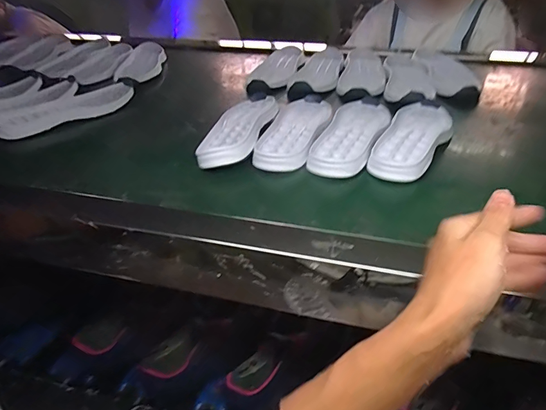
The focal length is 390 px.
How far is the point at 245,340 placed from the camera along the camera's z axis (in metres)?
0.741

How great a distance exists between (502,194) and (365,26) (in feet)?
3.765

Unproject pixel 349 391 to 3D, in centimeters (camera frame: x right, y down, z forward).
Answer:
(4.9, 11.8, 24.4)

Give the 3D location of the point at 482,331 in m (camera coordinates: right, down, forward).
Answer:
(0.361, 0.217, 0.649)

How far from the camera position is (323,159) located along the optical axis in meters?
0.499

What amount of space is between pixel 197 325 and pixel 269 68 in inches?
20.38

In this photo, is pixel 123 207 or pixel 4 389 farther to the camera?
pixel 4 389

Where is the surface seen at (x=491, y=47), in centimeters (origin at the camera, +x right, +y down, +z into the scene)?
(62.5, -44.7, 108.9)

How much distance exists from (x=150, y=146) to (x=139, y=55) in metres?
0.405

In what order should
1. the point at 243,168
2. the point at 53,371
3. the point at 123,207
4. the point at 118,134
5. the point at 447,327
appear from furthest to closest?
1. the point at 53,371
2. the point at 118,134
3. the point at 243,168
4. the point at 123,207
5. the point at 447,327

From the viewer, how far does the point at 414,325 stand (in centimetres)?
24.9

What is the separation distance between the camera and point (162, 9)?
4.595 feet

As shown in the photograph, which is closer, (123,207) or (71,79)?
(123,207)

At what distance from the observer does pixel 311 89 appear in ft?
2.266

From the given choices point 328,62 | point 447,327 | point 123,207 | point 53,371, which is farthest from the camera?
point 328,62

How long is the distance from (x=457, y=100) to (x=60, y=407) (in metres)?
0.799

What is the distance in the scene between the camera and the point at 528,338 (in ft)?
2.001

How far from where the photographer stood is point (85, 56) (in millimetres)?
904

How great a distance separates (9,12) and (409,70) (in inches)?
63.59

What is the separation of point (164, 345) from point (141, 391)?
0.401ft

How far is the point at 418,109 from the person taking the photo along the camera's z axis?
606 mm

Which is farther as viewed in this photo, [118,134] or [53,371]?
[53,371]

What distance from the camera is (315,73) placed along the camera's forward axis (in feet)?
2.508
